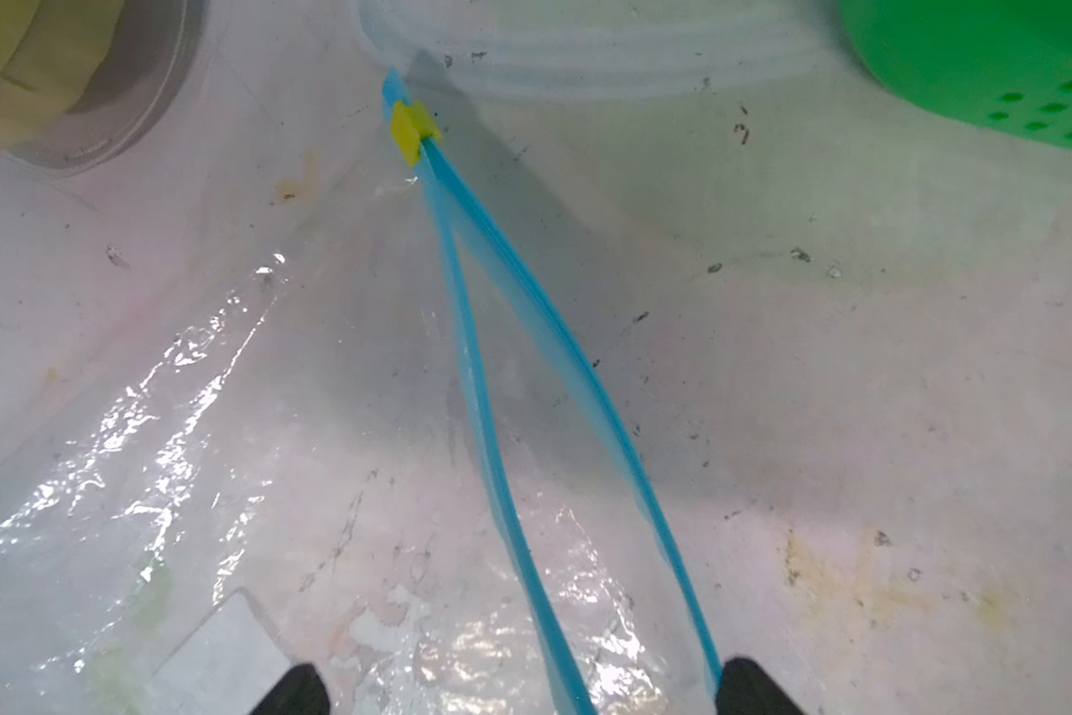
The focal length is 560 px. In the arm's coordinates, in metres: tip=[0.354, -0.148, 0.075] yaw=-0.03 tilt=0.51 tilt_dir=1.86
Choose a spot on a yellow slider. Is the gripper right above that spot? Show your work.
Yellow slider: at (410, 127)
Spot straight below the gripper: (561, 545)
Gap right in the image ~ -0.040 m
Gap up in the image ~ 0.110 m
Image right, in the arm's axes = (cos(yaw), sin(yaw)) = (cos(-0.03), sin(-0.03)) = (1.000, -0.030)
Image up, in the arm's axes = (-sin(yaw), cos(yaw)) = (0.030, 1.000)
Move = gap right * image right + gap up * image up = -0.040 * (1.000, -0.030) + 0.110 * (0.030, 1.000) = (-0.037, 0.111) m
Goal = tip + move = (0.354, -0.148) + (-0.037, 0.111) = (0.317, -0.037) m
Length of the move = sqrt((-0.037)**2 + 0.111**2) = 0.117 m
Lined up (within 0.02 m)? 0.117 >= 0.02, so no
